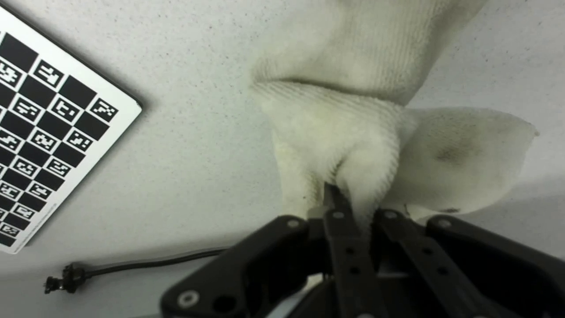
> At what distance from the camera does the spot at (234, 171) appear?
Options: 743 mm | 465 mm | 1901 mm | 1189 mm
465 mm
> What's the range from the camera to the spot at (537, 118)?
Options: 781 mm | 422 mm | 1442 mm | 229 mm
422 mm
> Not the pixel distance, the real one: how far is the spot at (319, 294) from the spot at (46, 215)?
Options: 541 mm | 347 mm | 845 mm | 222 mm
541 mm
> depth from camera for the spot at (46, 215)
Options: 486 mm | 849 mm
486 mm
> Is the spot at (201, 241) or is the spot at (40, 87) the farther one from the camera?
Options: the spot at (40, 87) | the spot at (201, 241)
the spot at (201, 241)
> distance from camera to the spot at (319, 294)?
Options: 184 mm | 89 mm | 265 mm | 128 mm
89 mm
